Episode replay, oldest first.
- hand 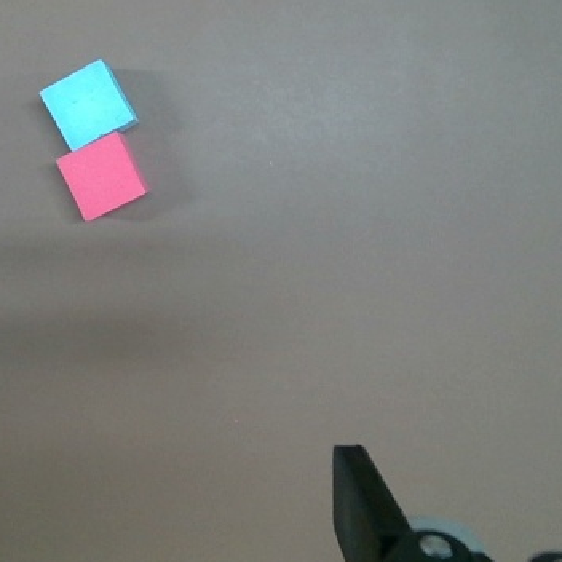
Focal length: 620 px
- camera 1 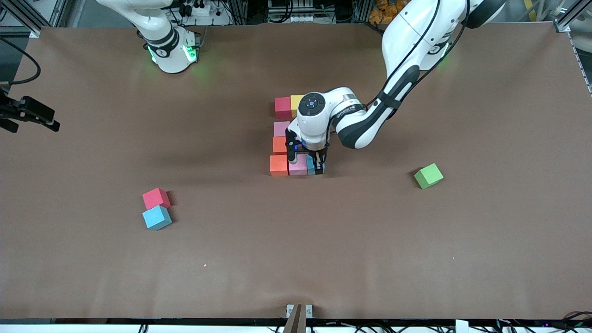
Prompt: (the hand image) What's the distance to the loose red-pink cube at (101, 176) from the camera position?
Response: approx. 21.1 inches

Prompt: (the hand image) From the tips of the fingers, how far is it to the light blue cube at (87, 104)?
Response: approx. 16.1 inches

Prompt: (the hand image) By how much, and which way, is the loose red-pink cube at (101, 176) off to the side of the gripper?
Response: left: 2.6 inches

